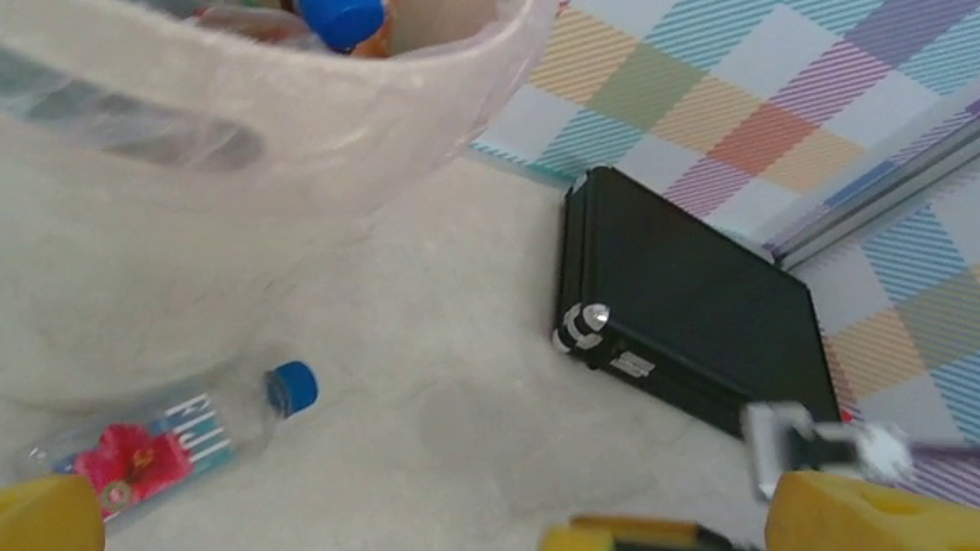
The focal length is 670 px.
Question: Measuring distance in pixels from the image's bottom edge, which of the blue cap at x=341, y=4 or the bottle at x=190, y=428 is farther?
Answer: the blue cap

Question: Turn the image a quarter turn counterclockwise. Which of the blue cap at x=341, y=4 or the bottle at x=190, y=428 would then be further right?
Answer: the bottle

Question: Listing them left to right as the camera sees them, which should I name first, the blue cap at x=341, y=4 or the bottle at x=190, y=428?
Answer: the bottle

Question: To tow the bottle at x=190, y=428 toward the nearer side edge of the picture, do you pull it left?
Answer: yes

